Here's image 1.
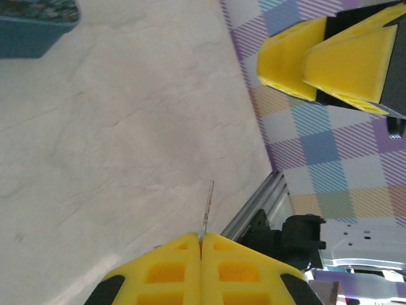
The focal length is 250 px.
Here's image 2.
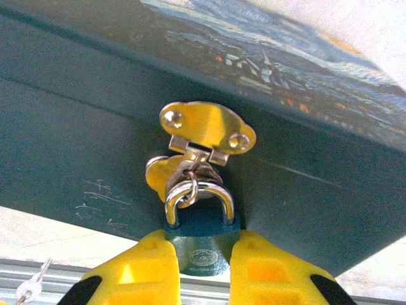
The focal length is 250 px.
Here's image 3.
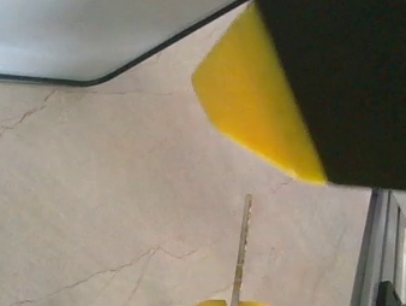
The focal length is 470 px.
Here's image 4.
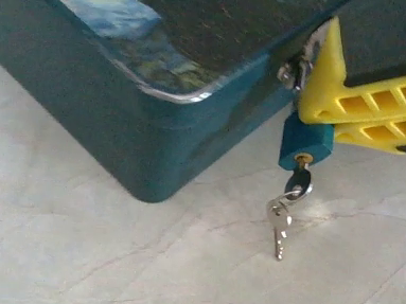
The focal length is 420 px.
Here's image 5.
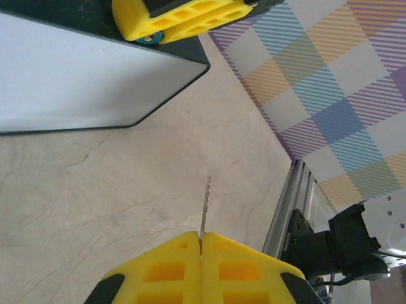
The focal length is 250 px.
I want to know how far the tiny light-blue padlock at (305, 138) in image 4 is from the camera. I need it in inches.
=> 6.5 inches.
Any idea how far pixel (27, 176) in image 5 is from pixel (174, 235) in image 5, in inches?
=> 5.8 inches.
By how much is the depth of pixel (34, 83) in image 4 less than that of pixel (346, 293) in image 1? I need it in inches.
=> 21.5 inches.
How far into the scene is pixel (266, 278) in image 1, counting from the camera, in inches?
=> 2.4 inches.
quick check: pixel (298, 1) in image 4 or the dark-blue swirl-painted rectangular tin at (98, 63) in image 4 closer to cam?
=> The dark-blue swirl-painted rectangular tin at (98, 63) in image 4.
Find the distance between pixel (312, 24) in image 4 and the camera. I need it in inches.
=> 6.4 inches.
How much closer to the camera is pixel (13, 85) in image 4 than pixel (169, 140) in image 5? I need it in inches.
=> 4.4 inches.
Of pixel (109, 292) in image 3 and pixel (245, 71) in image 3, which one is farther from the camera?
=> Pixel (109, 292) in image 3.
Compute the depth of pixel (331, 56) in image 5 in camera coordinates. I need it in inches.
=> 21.9 inches.
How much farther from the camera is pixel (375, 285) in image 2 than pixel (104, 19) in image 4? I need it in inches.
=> 7.5 inches.
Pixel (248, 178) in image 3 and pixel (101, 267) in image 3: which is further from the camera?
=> Pixel (248, 178) in image 3.
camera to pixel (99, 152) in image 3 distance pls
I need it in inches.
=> 8.7 inches.
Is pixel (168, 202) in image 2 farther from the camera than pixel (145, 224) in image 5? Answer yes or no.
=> No.
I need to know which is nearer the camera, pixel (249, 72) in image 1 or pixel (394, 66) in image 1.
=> Pixel (394, 66) in image 1.
